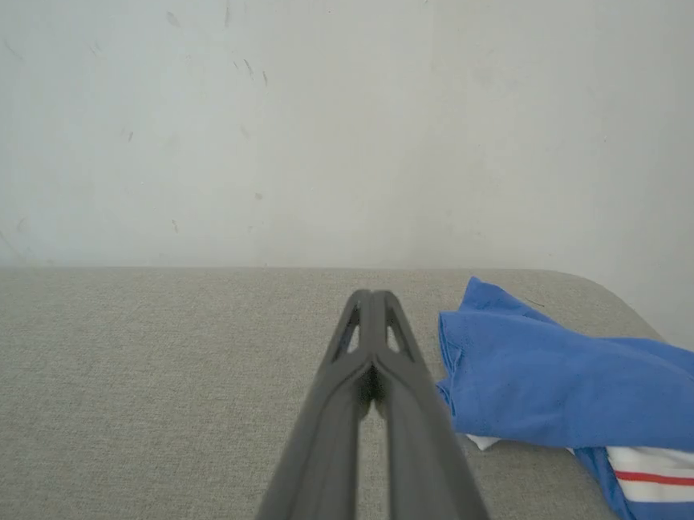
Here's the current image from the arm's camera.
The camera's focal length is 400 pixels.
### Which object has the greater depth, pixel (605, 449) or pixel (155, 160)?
pixel (155, 160)

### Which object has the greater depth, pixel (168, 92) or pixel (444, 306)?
pixel (168, 92)

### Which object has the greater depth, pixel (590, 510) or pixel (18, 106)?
pixel (18, 106)

